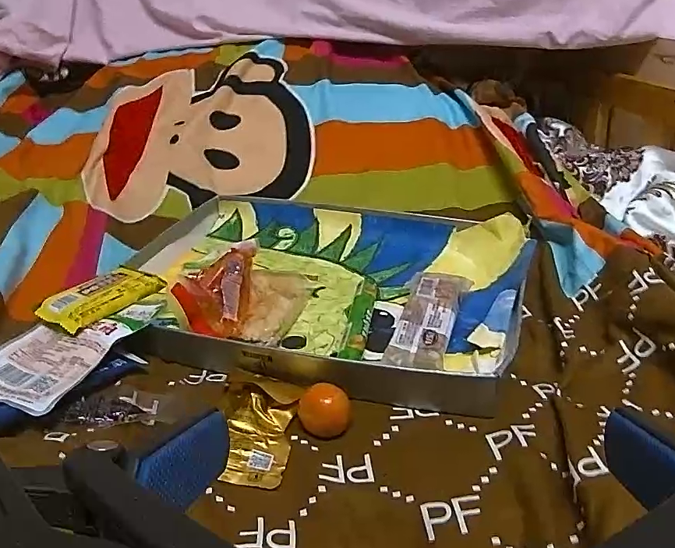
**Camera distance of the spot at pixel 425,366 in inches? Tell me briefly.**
The spot at pixel 425,366 sits 14.9 inches from the camera.

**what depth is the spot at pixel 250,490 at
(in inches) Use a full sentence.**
The camera sees the spot at pixel 250,490 at a depth of 12.4 inches.

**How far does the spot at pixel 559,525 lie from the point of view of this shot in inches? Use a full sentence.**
The distance between the lens and the spot at pixel 559,525 is 10.2 inches.

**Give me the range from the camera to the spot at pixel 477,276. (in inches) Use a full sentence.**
The depth at the spot at pixel 477,276 is 21.4 inches.

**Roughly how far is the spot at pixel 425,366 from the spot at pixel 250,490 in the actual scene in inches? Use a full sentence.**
A string stretched from the spot at pixel 425,366 to the spot at pixel 250,490 would measure 5.5 inches.

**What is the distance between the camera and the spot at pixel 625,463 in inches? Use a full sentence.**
The spot at pixel 625,463 lies at roughly 4.1 inches from the camera.

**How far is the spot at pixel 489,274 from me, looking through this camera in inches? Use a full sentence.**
The spot at pixel 489,274 has a depth from the camera of 21.1 inches.

